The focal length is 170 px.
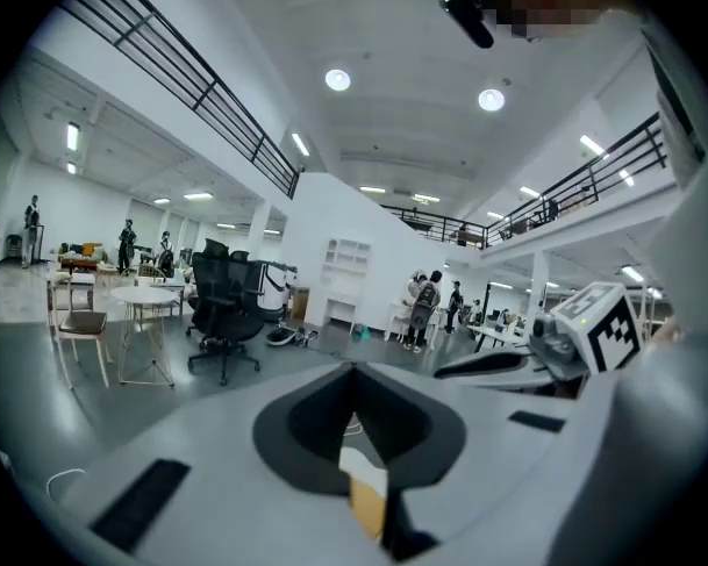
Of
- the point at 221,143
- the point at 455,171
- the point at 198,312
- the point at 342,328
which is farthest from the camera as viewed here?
the point at 455,171

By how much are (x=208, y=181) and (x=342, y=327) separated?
14.085 feet

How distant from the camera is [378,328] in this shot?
142.54 inches

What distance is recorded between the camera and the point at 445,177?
563.3 cm

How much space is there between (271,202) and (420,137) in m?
4.830

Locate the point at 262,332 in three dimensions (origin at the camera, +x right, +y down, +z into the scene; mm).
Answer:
(-1322, 727, 2327)

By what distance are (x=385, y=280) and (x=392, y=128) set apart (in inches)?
185.44

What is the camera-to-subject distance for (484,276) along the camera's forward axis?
565.2cm

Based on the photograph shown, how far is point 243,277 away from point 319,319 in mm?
1630

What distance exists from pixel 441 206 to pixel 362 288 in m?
6.783

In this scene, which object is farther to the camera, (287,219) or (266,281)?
(287,219)

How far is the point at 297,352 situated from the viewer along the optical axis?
6.688ft

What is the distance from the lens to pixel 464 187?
5862 mm

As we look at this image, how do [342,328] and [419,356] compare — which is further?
[342,328]

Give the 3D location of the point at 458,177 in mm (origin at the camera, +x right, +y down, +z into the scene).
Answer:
(3967, -4003, 5425)

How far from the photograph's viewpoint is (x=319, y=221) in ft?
12.583

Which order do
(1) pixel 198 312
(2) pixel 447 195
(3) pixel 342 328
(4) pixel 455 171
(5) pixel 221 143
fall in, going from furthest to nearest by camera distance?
(2) pixel 447 195, (4) pixel 455 171, (3) pixel 342 328, (5) pixel 221 143, (1) pixel 198 312

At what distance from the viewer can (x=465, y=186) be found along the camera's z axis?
19.061 ft

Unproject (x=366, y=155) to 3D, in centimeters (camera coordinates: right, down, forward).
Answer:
(47.0, -479.2, 565.9)

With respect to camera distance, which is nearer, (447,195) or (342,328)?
(342,328)

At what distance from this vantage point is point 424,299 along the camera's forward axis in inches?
111.21

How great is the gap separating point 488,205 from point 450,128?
12.878 feet

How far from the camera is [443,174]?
5.546 m
